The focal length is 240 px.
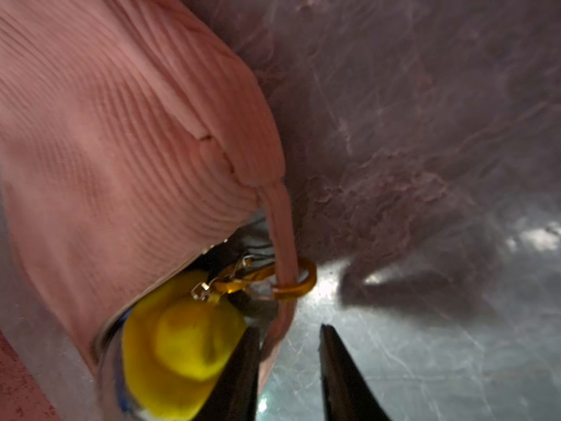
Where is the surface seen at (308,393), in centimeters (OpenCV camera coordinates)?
(1.6, 9.7, 13.6)

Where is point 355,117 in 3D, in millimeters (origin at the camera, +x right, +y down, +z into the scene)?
(25, -29, 78)

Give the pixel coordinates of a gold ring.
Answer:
[304, 282]

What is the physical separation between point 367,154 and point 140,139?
77mm

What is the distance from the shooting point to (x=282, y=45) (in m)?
0.081

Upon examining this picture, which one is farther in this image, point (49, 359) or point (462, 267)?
point (49, 359)

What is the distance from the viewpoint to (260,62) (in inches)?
3.38

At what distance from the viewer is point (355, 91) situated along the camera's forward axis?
0.248ft

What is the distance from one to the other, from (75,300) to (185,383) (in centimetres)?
7.6

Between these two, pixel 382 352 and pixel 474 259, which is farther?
pixel 382 352

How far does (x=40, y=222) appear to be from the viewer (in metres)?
0.128

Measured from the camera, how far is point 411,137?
0.238ft

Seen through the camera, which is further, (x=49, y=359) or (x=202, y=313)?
(x=49, y=359)

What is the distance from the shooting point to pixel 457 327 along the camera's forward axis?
0.086 metres

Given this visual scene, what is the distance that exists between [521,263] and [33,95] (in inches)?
7.67

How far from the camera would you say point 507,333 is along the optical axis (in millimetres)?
79

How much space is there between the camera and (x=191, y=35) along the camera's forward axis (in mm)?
73

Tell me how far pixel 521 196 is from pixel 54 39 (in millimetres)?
165
